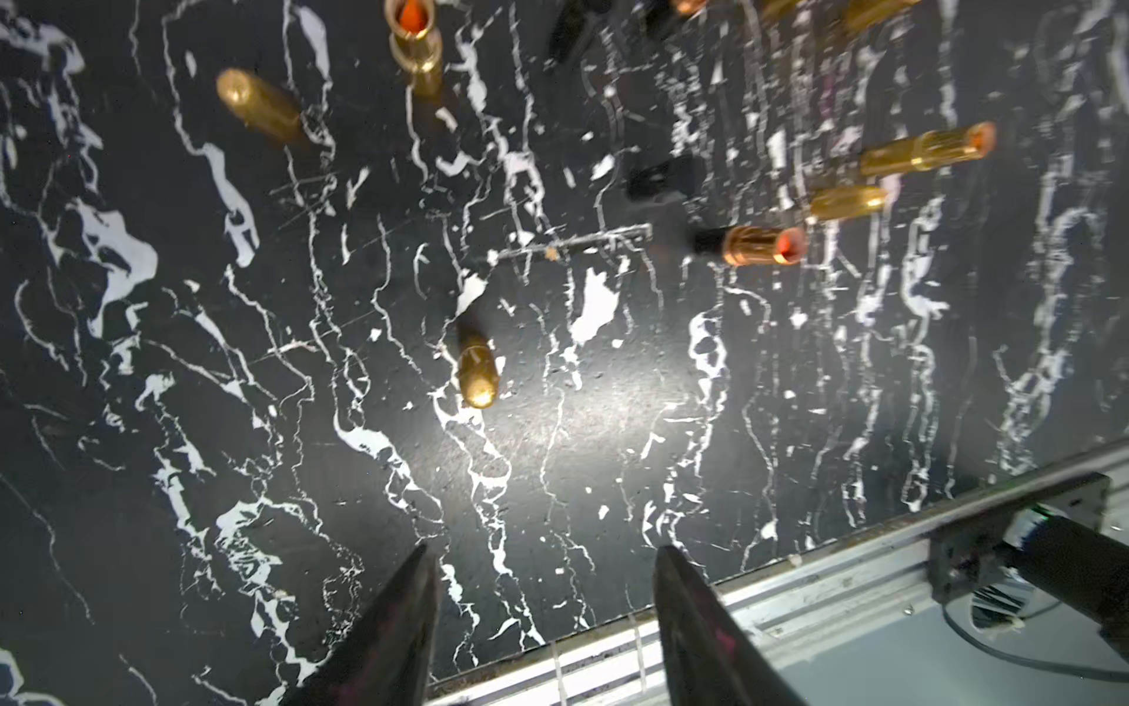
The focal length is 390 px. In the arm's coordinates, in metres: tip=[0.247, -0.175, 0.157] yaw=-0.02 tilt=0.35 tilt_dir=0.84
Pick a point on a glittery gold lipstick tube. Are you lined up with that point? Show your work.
Glittery gold lipstick tube: at (413, 40)
Spot straight below the gripper: (494, 384)
Error right in the image ≈ -0.030 m
Error up in the image ≈ 0.140 m
Image right, in the arm's axes = (cos(yaw), sin(yaw)) = (cos(-0.02), sin(-0.02)) = (1.000, -0.020)
Image up, in the arm's axes = (-sin(yaw), cos(yaw)) = (0.020, 1.000)
Move = error right * image right + error up * image up = -0.030 * (1.000, -0.020) + 0.140 * (0.020, 1.000) = (-0.027, 0.141) m
Goal = tip + move = (0.247, -0.175) + (-0.027, 0.141) = (0.220, -0.034) m
Distance to move = sqrt((-0.027)^2 + 0.141^2) = 0.144 m
Lined up (within 0.02 m)? 0.144 >= 0.02, so no
